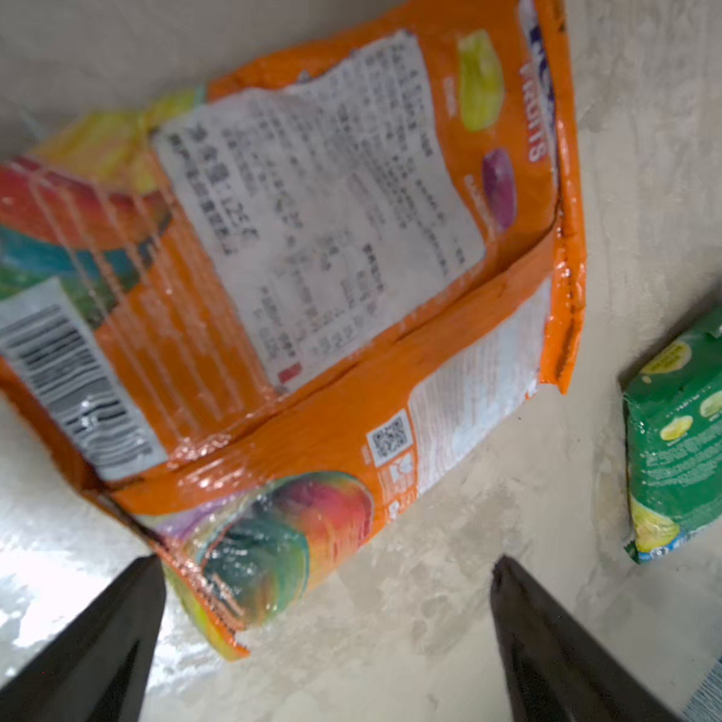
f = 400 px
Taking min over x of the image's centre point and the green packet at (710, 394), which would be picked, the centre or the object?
the centre
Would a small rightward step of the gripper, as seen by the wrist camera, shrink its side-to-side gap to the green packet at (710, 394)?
yes
